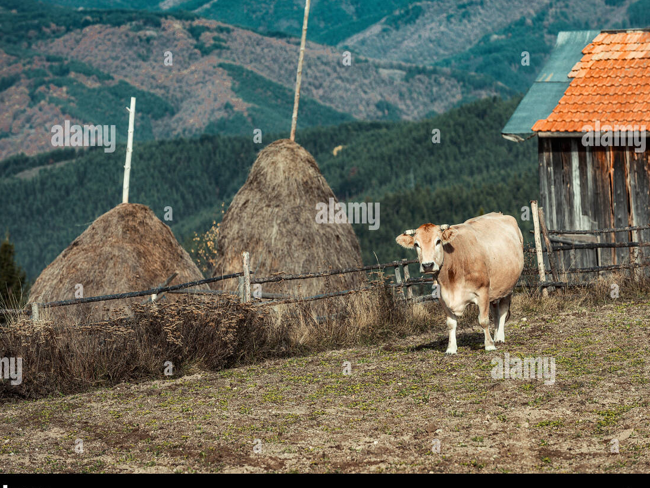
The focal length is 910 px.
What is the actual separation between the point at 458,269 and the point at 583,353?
184 centimetres

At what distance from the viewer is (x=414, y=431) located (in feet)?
26.8

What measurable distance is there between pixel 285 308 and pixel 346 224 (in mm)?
3819

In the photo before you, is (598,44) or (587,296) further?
(598,44)

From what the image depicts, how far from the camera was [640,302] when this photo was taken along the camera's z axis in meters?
14.3

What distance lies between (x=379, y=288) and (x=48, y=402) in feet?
17.6

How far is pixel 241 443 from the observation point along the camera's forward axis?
320 inches

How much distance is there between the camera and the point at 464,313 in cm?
1425

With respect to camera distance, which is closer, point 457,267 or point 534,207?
point 457,267

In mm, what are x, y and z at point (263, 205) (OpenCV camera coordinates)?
(-1170, -742, 17439)

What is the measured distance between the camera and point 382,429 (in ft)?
27.2

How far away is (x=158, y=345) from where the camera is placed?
11748 millimetres

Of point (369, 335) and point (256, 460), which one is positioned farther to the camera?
point (369, 335)

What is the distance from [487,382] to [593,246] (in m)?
7.62

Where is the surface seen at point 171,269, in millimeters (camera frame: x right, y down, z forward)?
(-2689, 447, 15933)

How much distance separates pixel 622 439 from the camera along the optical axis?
750cm

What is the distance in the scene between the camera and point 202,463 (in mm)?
7572

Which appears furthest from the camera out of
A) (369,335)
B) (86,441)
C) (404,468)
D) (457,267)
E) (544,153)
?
(544,153)

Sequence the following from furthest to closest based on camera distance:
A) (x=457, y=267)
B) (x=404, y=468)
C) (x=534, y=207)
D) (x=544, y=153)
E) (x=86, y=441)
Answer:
(x=544, y=153) > (x=534, y=207) > (x=457, y=267) > (x=86, y=441) > (x=404, y=468)

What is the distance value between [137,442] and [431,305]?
7.34 metres

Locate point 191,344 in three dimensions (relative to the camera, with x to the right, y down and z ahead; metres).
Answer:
(-1.75, 1.32, 12.00)

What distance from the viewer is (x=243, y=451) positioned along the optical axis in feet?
25.8

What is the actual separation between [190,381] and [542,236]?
788cm
